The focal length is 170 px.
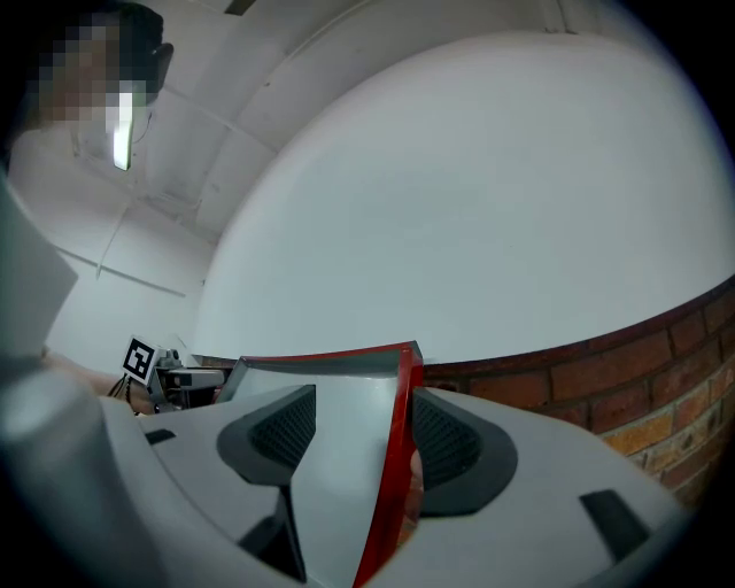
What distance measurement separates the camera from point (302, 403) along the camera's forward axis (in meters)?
0.09

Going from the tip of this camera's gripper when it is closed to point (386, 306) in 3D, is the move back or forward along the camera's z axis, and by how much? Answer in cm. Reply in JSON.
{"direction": "forward", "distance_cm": 7.4}

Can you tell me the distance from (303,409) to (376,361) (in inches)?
2.44

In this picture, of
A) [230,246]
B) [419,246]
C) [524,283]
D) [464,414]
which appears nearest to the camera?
[464,414]

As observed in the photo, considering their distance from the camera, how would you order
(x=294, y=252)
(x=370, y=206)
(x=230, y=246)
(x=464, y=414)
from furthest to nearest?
1. (x=230, y=246)
2. (x=294, y=252)
3. (x=370, y=206)
4. (x=464, y=414)

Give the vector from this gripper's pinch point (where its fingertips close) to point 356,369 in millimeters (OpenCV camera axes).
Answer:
(-2, 9, 33)

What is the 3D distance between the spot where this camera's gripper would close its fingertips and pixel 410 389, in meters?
0.04

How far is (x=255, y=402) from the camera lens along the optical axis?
7.4cm

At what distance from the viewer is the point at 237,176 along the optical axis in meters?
1.31

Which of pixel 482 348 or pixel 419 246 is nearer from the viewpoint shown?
pixel 482 348

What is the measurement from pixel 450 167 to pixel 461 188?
0.153 feet

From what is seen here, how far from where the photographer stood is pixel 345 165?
33.9 cm

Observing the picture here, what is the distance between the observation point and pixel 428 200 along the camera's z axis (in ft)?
0.61

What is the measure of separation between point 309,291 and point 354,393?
181mm

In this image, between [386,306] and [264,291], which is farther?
[264,291]

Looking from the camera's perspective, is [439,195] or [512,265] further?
[439,195]

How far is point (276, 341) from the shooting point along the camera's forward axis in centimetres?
28.9

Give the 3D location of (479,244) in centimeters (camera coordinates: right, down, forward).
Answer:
(10.4, -4.8, 14.2)

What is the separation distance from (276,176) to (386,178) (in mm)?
917

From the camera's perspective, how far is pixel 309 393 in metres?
0.10

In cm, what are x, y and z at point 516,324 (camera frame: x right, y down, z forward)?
(11.4, 2.2, 10.9)

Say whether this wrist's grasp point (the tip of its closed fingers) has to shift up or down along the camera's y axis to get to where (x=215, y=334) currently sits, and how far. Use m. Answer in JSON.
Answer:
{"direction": "down", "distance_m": 0.127}

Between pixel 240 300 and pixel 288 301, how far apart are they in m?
0.33

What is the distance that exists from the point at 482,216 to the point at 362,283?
150 millimetres

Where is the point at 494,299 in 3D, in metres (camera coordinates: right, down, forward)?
(0.104, 0.003, 0.123)

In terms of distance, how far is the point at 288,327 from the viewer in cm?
27.5

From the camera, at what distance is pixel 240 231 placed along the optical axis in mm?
894
